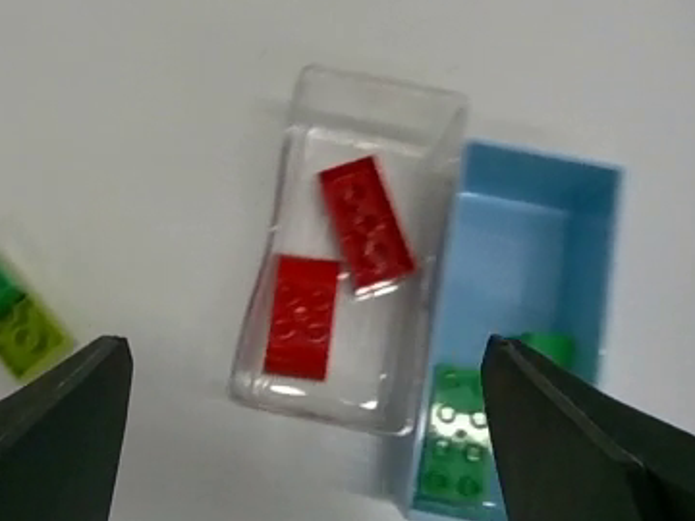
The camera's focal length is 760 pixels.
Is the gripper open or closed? It is open.
Could you tell me how far apart the spot at pixel (433, 508) and the spot at pixel (647, 186) really are? Reply in plain English. The actual distance between the spot at pixel (433, 508) and the spot at pixel (647, 186) is close to 21.5cm.
In terms of depth, which comes first from the camera: the spot at pixel (609, 151) or the spot at pixel (433, 508)? Reply in plain English. Comparing the spot at pixel (609, 151) and the spot at pixel (433, 508), the smaller distance from the camera belongs to the spot at pixel (433, 508).
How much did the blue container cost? Can't tell from the photo.
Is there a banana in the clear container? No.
If you stretched a string from the light blue rectangular plastic bin at (537, 195) straight to the spot at pixel (134, 205), how long would it be? Reply in plain English. The distance separating the light blue rectangular plastic bin at (537, 195) and the spot at pixel (134, 205) is roughly 21.4cm.
